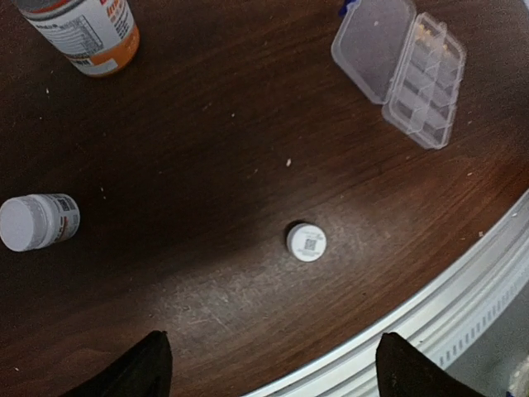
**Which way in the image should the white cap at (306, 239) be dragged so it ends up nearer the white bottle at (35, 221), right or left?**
left

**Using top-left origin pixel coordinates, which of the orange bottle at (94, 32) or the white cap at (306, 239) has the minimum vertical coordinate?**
the orange bottle

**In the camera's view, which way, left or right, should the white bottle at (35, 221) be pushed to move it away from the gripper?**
left

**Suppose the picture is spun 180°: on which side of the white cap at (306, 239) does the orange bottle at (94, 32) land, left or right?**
right

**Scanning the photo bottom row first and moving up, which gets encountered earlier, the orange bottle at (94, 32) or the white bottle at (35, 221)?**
the white bottle

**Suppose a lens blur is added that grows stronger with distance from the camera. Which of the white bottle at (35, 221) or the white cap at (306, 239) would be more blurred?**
the white cap

